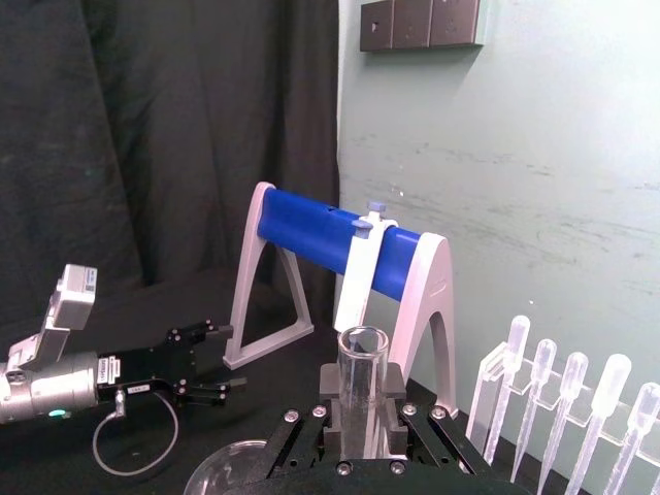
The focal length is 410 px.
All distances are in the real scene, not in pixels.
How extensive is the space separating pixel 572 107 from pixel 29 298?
986 millimetres

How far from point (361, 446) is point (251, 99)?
0.834m

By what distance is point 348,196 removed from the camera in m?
1.055

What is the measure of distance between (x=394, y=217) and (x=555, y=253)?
360 mm

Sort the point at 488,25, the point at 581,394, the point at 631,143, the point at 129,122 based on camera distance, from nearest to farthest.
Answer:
1. the point at 581,394
2. the point at 631,143
3. the point at 488,25
4. the point at 129,122

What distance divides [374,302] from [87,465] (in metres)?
0.789

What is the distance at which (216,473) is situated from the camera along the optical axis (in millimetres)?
334

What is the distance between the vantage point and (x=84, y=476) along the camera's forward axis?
454 mm

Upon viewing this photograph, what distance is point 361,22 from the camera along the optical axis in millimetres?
824

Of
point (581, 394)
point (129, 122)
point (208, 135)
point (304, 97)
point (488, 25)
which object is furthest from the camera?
point (304, 97)

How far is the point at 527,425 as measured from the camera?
13.66 inches

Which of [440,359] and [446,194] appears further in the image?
[446,194]

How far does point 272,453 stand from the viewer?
11.8cm

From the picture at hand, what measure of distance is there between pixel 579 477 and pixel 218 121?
0.809 m

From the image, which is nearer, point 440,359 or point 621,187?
point 440,359

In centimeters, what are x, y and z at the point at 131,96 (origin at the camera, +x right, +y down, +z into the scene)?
(-36.2, -27.9, 73.9)

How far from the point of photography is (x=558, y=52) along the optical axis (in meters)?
0.611

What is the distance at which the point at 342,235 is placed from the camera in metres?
0.467

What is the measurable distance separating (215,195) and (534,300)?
689 millimetres

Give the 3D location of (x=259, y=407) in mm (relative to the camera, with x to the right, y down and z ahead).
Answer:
(-97, 221, 561)

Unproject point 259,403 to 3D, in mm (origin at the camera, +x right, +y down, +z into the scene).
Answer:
(-98, 218, 567)

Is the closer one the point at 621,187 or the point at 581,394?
the point at 581,394

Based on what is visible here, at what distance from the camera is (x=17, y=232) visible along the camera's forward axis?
69.1cm
